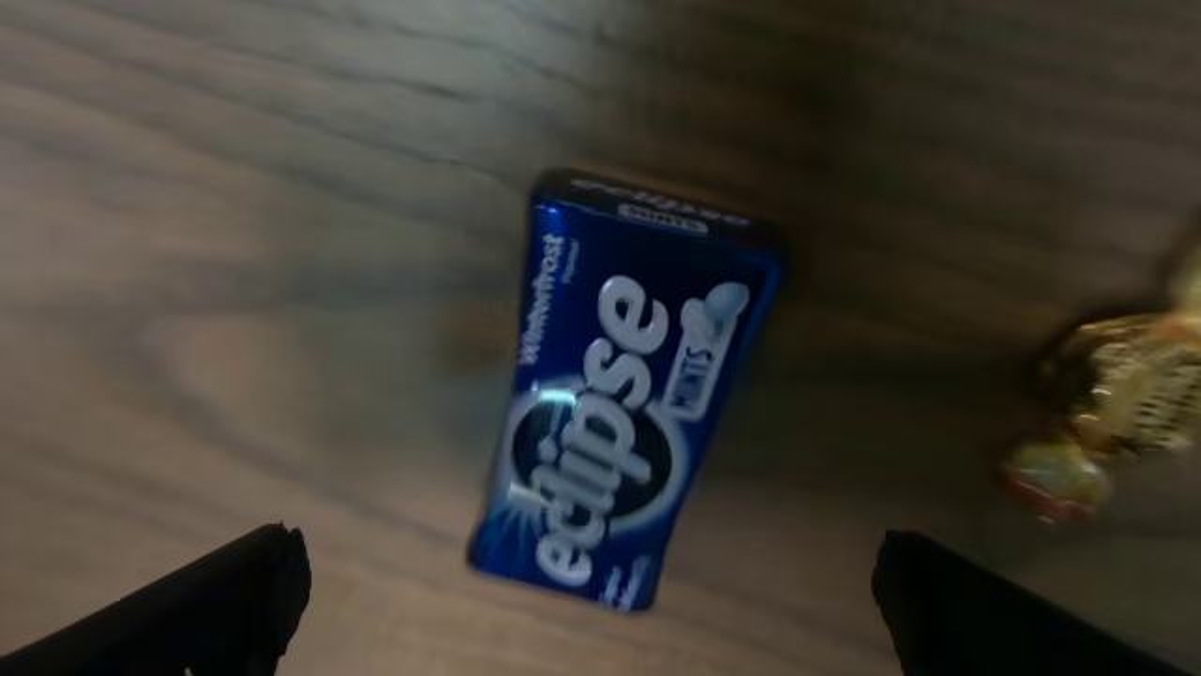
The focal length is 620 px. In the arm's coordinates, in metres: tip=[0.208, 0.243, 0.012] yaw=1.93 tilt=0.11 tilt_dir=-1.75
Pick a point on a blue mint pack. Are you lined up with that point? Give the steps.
Blue mint pack: at (635, 384)
Going straight down, the gripper lands at: (601, 517)
Error right in the picture ≈ 0.004 m
Error up in the picture ≈ 0.026 m
Picture right, in the arm's axes = (cos(yaw), sin(yaw)) = (cos(1.93), sin(1.93)) = (-0.352, 0.936)
Picture up, in the arm's axes = (-sin(yaw), cos(yaw)) = (-0.936, -0.352)
Move = error right × picture right + error up × picture up = 0.004 × (-0.352, 0.936) + 0.026 × (-0.936, -0.352) = (-0.026, -0.005) m
Goal = tip + move = (0.208, 0.243) + (-0.026, -0.005) = (0.182, 0.238) m
Distance to move = √((-0.026)² + (-0.005)²) = 0.026 m
Lined up (within 0.02 m)? 0.026 ≥ 0.02, so no
